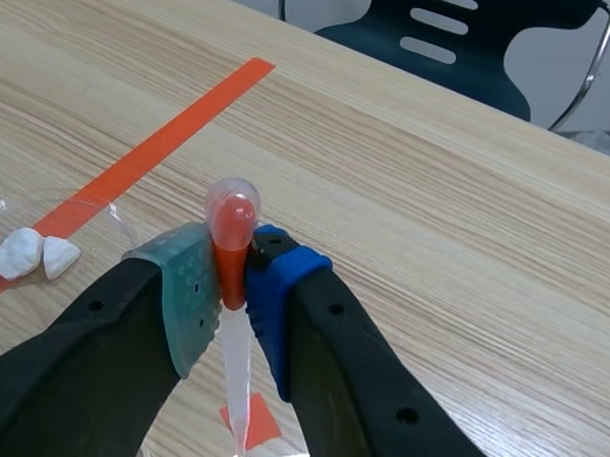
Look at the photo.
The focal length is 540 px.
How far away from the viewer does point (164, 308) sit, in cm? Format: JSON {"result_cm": 10}
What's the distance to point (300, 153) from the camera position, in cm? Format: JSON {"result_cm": 34}
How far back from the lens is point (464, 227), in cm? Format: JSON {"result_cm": 32}
